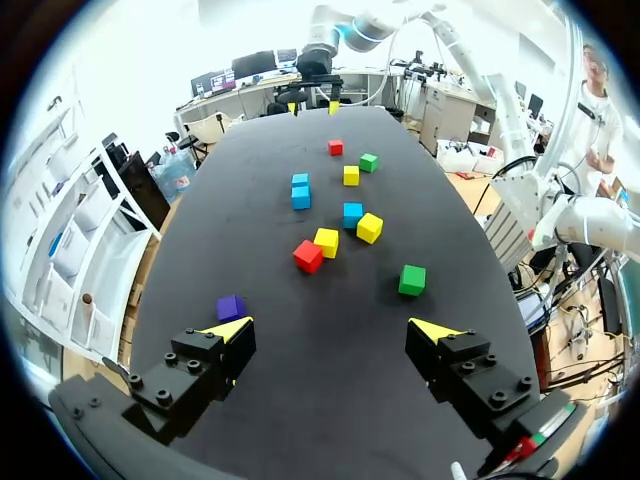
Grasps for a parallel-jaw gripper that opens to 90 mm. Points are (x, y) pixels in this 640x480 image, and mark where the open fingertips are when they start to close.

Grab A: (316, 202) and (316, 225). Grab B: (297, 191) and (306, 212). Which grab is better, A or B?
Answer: B

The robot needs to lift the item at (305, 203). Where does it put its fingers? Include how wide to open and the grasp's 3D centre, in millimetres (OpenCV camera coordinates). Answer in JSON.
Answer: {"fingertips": [[289, 202], [315, 200]], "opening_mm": 51, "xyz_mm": [-52, -82, 390]}

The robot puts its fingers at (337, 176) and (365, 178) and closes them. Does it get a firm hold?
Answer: Yes

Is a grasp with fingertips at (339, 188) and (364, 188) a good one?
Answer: No

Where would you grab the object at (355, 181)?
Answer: [[339, 179], [363, 179]]

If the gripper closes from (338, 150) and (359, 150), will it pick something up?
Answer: No

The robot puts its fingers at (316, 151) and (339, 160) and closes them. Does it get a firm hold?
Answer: No

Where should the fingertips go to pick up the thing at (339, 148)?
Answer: [[325, 151], [346, 150]]

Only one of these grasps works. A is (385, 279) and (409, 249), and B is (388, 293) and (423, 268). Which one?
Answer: B

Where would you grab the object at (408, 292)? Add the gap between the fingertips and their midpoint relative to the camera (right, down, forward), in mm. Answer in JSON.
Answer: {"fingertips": [[391, 281], [426, 286]], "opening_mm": 53, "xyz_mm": [112, 55, 278]}

